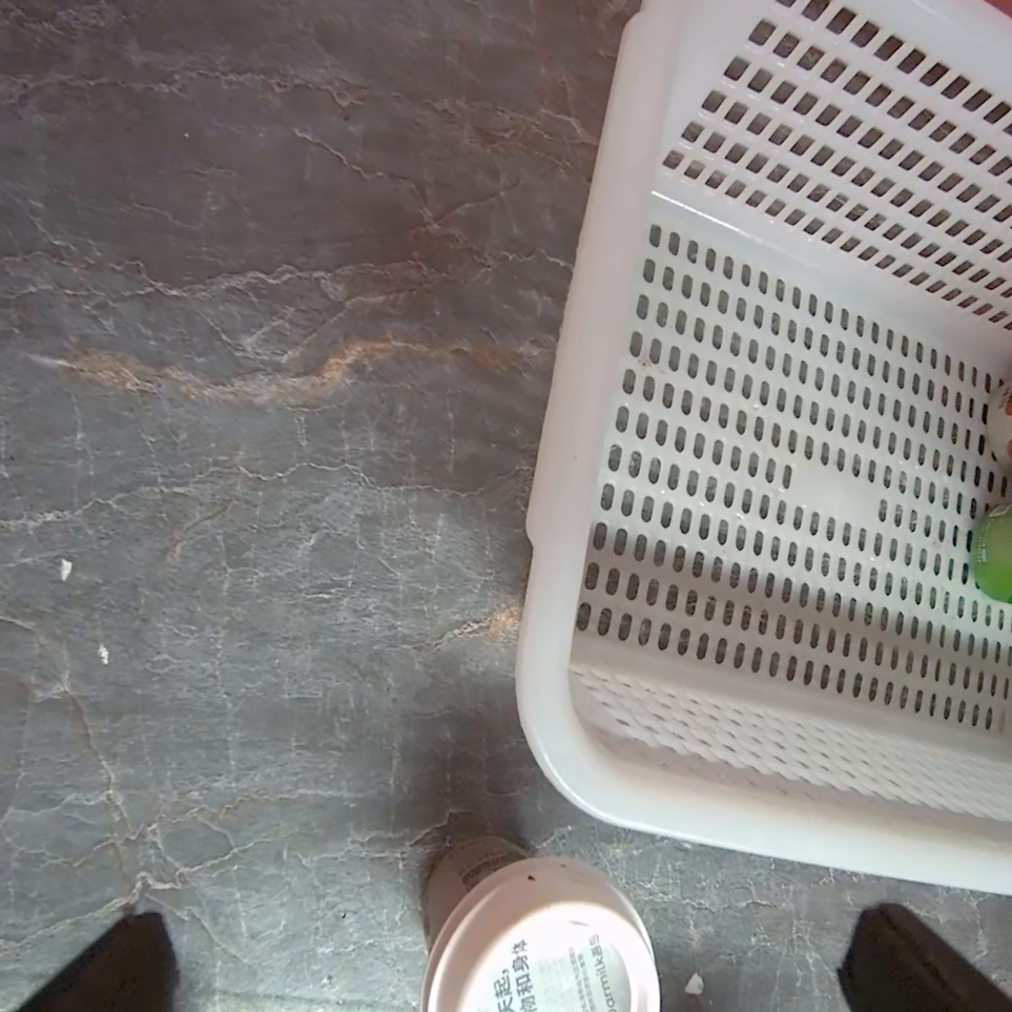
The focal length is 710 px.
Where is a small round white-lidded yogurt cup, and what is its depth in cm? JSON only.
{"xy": [543, 978], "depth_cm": 21.3}
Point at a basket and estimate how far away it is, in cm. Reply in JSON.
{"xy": [887, 208], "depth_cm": 30.2}
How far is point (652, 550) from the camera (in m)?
0.300
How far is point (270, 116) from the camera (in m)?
0.265
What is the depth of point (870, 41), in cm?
24.4
